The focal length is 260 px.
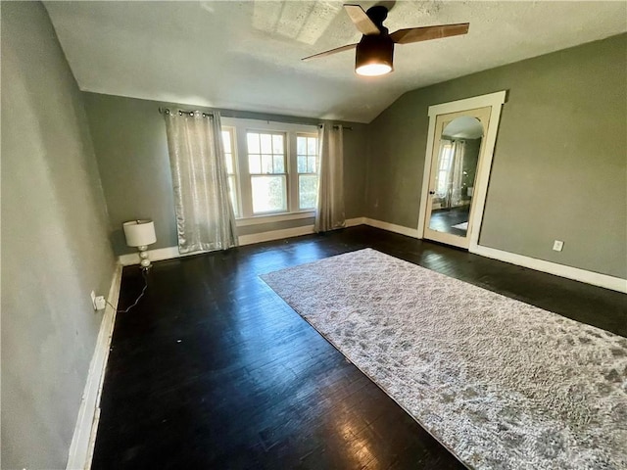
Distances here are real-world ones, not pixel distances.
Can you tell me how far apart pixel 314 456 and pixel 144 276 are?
2887 millimetres

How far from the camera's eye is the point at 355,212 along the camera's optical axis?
5.67 m

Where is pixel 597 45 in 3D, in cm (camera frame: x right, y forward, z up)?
(293, 268, 196)

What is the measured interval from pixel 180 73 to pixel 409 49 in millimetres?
2612

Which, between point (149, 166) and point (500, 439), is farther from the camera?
point (149, 166)

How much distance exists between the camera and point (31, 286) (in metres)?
1.01

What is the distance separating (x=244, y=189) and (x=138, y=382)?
3079mm

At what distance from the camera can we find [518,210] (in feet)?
11.3

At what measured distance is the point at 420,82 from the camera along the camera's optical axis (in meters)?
4.00

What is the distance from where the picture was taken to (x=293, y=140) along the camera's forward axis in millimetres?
4504

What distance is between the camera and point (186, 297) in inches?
104

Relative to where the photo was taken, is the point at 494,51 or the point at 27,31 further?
the point at 494,51

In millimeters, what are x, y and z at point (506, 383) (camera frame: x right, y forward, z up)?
(1177, 1581, -907)

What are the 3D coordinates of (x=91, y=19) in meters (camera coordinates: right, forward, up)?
(-1.79, 2.09, 1.74)

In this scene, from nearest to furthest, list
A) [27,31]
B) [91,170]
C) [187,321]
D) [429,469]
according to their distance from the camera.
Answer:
[429,469] → [27,31] → [187,321] → [91,170]

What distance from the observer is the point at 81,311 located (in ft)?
5.12

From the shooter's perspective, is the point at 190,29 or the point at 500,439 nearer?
the point at 500,439

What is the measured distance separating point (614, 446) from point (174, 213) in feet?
14.5

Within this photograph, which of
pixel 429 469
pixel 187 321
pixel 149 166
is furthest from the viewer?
pixel 149 166

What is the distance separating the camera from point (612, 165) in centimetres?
271

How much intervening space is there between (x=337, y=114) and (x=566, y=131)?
319 cm

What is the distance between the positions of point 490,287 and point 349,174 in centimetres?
330

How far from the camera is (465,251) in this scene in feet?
13.3
